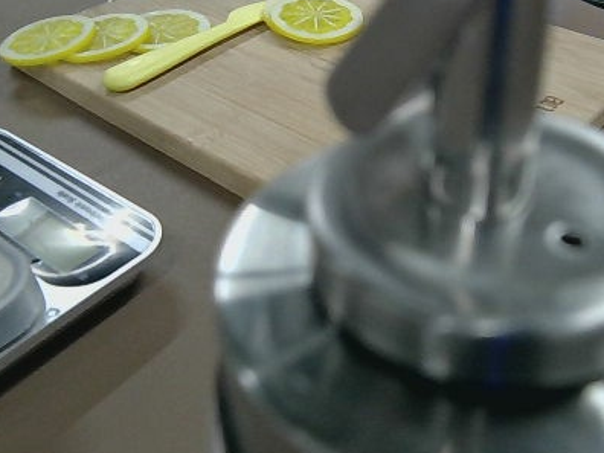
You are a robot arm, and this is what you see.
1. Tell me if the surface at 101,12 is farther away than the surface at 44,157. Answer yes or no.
Yes
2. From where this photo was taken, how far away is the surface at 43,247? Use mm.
293 mm
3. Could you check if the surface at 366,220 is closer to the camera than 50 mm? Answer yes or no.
No
